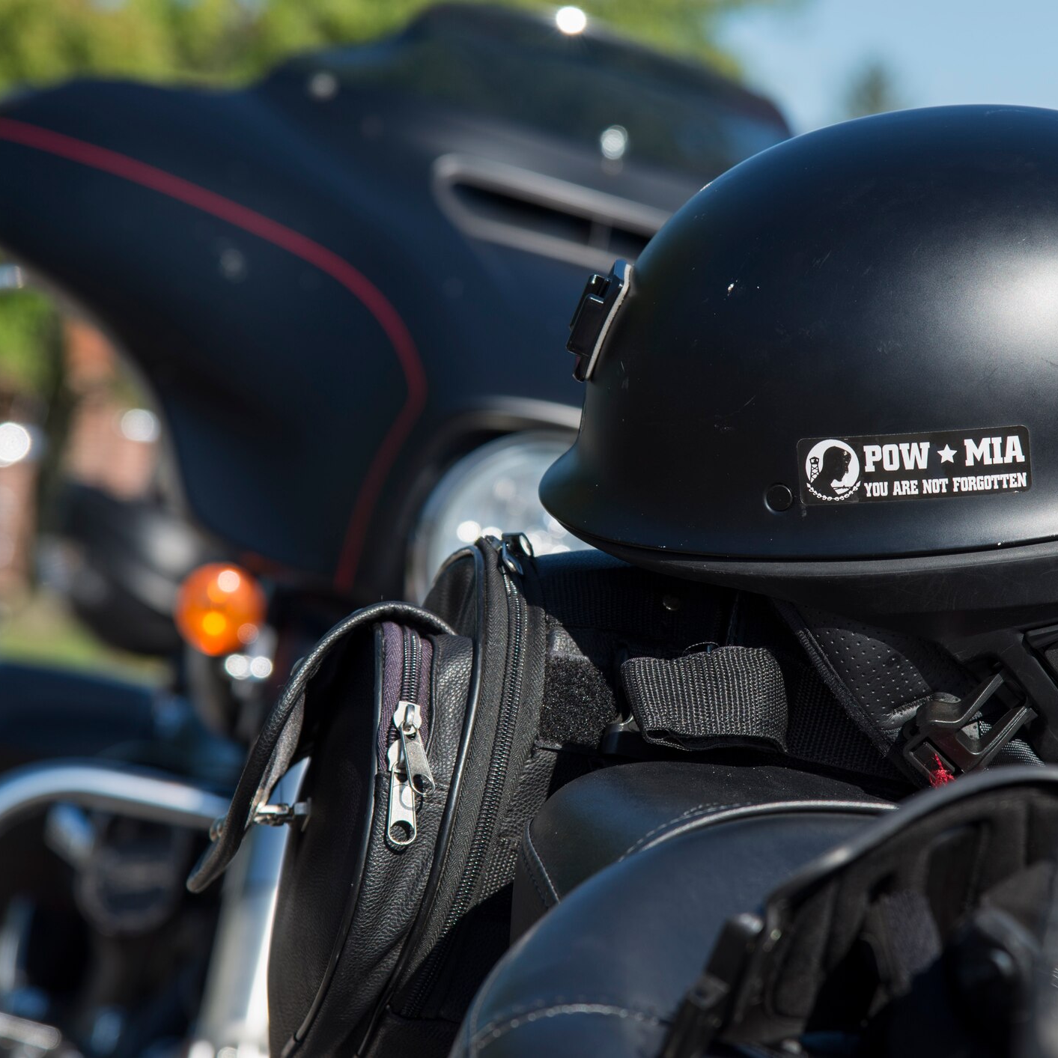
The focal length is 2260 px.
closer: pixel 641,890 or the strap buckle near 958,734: pixel 641,890
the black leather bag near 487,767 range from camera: 0.78 m
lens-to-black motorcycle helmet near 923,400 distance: 0.80 m
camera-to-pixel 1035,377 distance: 0.80 m
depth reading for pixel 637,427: 0.85 m
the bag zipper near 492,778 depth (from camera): 0.78 m
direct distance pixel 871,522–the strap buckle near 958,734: 0.08 m
